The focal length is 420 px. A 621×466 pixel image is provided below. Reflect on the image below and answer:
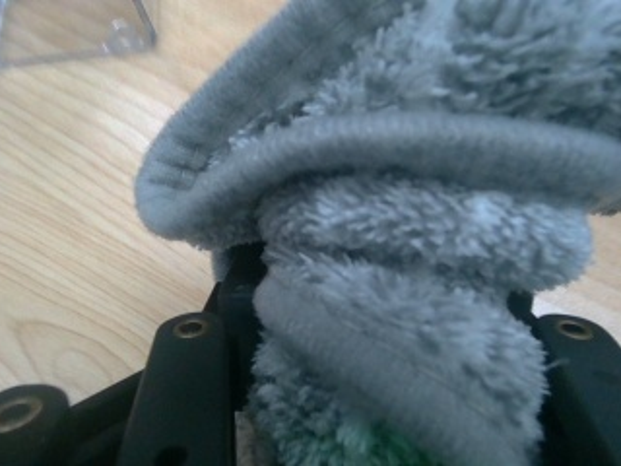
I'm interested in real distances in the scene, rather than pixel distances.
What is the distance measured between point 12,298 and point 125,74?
0.11 meters

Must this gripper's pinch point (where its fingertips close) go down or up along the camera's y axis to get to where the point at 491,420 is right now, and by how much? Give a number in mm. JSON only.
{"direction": "down", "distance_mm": 20}

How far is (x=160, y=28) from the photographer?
0.20 meters

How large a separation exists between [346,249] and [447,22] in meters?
0.04

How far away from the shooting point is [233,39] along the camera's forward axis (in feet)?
0.66

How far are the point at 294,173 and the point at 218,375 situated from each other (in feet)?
0.11

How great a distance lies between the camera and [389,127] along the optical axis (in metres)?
0.06

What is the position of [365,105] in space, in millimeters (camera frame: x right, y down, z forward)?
(8, -19, 64)

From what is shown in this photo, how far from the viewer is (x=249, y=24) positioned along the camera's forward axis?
203mm

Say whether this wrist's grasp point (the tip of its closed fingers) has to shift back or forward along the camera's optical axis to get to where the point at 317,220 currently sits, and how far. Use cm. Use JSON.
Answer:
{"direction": "back", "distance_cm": 4.7}

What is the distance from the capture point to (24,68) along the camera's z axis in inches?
7.85

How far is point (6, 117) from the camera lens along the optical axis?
0.19 metres

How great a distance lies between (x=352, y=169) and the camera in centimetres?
6.5

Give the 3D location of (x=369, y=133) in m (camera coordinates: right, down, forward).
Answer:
(0.009, -0.015, 0.061)

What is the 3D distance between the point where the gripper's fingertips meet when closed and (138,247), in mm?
97

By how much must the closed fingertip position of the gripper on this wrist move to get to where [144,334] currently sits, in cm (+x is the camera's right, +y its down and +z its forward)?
(-7.2, 3.1, 4.5)

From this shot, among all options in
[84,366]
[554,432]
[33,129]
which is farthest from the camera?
[33,129]

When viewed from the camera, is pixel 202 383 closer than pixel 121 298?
Yes

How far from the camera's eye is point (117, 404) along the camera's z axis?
6.8 cm

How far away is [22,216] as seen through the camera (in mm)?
175

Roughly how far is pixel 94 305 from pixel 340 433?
0.13 m

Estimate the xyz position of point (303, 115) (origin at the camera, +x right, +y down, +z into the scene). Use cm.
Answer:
(-0.1, -1.9, 6.9)

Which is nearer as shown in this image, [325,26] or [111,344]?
[325,26]

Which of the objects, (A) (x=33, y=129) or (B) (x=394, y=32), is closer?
(B) (x=394, y=32)

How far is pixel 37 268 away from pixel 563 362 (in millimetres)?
179

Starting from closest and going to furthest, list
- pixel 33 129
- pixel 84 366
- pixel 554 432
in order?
pixel 554 432 → pixel 84 366 → pixel 33 129

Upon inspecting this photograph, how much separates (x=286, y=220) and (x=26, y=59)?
0.20 metres
